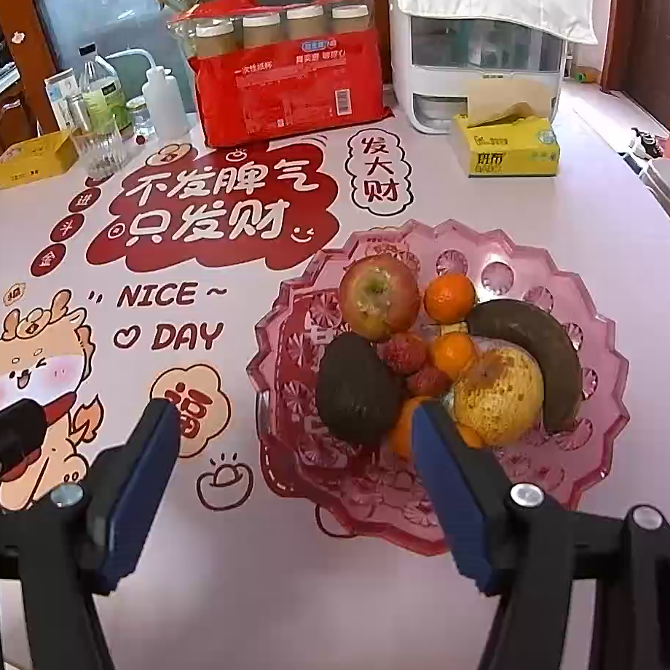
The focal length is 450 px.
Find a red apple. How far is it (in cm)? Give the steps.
Position in the image: (380, 289)
Edges: (363, 258), (393, 333)
Size in pixels = √((393 − 363)² + (333 − 258)²) = 81 px
Actual size ≈ 6.1 cm
Distance from the camera = focal length × actual size / size in pixels = 450 × 6.1 / 81 = 33.9 cm
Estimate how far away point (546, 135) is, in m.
0.486
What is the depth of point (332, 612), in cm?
23.7
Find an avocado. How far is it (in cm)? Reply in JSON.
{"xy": [360, 394], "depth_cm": 27.9}
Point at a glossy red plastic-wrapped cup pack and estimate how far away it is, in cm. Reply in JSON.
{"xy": [275, 68], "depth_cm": 57.8}
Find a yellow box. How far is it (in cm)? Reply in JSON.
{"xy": [505, 148], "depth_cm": 49.6}
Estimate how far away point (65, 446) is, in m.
0.345
